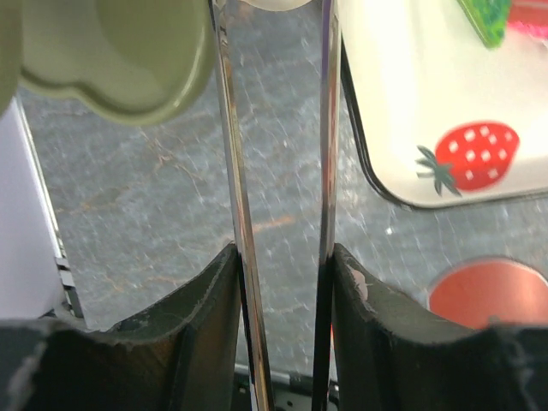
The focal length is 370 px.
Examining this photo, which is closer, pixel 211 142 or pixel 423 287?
pixel 423 287

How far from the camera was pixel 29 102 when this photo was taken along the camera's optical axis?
388 millimetres

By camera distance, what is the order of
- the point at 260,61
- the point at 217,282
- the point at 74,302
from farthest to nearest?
the point at 74,302, the point at 260,61, the point at 217,282

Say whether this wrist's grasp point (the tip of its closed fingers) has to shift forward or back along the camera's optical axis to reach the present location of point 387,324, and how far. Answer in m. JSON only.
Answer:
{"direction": "back", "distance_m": 0.079}

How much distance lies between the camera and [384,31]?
23.9 centimetres

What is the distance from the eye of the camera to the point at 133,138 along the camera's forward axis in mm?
352

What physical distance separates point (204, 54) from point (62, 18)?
14.9 centimetres

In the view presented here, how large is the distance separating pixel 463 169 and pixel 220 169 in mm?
194

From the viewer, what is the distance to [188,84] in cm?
29.6

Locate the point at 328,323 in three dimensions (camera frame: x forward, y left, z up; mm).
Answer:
(129, -19, -41)

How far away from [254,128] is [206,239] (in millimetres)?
121

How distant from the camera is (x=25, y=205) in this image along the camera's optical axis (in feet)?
1.575

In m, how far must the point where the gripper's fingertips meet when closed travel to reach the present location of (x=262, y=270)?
0.200

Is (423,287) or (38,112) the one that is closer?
(423,287)

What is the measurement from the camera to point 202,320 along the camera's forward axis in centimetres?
7.7

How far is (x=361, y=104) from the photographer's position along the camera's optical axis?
0.835 feet

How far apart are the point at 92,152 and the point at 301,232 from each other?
0.749 ft

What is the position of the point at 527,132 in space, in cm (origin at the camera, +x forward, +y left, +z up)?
(22.7, -16.1, 4.7)

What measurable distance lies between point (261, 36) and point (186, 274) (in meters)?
0.238

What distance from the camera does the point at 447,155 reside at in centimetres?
24.9

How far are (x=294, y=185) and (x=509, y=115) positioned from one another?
0.158 m

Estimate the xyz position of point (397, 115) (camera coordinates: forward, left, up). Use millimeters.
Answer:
(253, -86, 63)

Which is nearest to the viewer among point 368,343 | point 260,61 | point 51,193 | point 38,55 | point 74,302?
point 368,343

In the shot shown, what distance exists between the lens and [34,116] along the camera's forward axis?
1.285ft

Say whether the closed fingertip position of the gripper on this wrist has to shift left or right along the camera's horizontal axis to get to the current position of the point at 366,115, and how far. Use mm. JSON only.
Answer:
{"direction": "right", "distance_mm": 60}

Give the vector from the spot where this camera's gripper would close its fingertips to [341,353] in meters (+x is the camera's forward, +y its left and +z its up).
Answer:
(-0.041, -0.015, -0.025)

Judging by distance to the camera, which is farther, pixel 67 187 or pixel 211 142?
pixel 67 187
